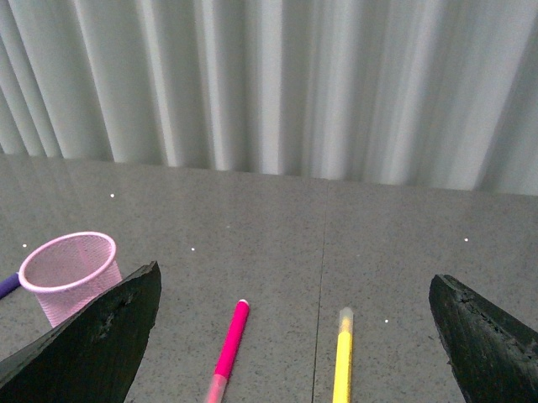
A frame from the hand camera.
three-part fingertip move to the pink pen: left 5.3 cm, then down 23.2 cm, then forward 12.5 cm
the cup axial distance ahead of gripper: 21.5 cm
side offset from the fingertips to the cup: left 23.2 cm
